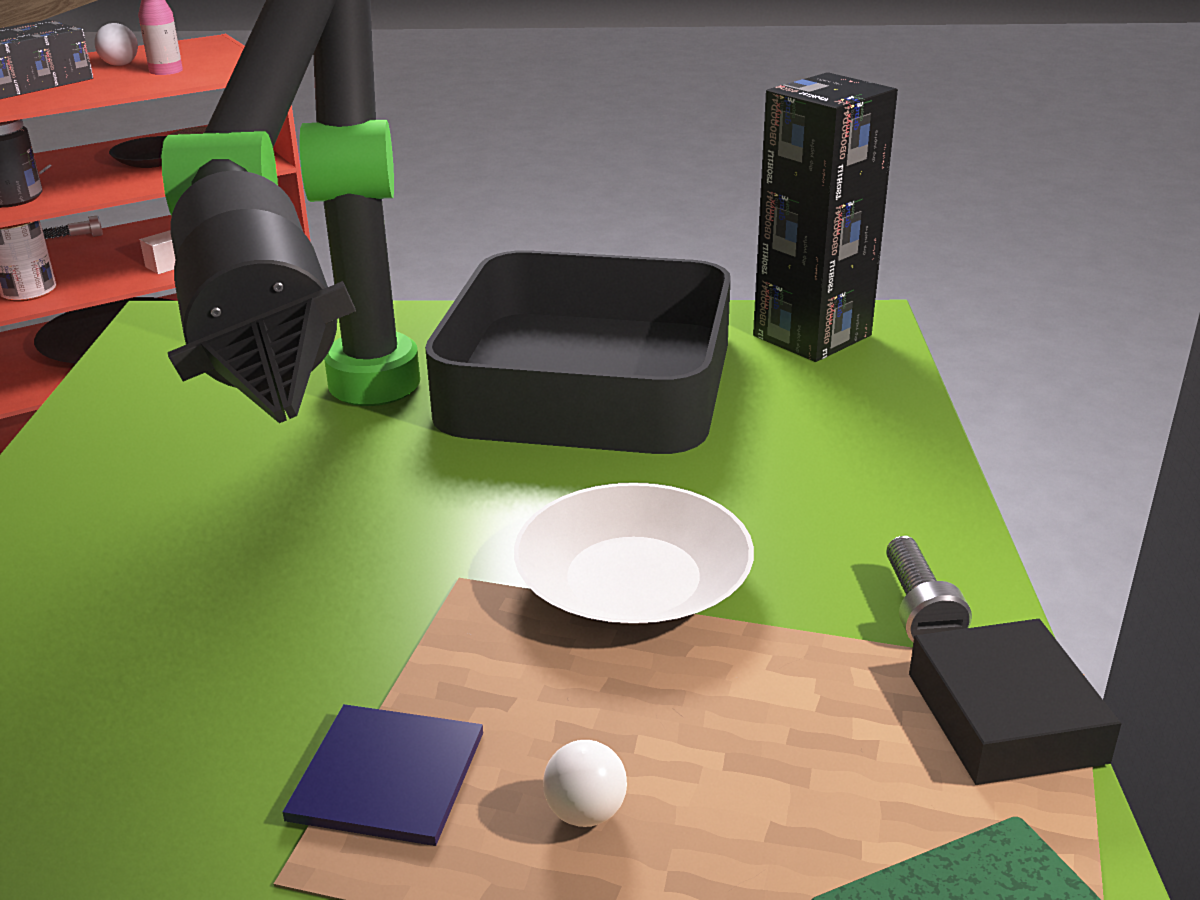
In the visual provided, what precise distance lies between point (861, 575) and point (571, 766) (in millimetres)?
271

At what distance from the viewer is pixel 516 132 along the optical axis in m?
3.71

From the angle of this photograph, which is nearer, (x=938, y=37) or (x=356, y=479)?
(x=356, y=479)

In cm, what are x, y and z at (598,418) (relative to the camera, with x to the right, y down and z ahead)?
(-0.1, -2.3, 91.4)

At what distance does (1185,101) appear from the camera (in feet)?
12.75

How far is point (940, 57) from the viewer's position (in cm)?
438.8

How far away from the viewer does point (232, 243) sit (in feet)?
2.17

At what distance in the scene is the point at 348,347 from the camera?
0.98 meters

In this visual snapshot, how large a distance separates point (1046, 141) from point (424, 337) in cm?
294.8

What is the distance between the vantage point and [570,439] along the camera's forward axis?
3.044 feet

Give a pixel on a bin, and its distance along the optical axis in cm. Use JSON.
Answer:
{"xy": [582, 334], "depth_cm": 108.7}

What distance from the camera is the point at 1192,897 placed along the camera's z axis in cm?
117.1

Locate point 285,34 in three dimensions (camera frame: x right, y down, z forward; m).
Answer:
(-0.211, -0.278, 0.850)

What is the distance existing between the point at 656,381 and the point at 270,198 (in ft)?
0.98

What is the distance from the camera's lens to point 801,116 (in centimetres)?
96.1

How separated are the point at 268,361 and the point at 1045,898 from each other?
0.43 metres

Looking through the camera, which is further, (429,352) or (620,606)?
(429,352)

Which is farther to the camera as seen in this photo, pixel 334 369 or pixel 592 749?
pixel 334 369
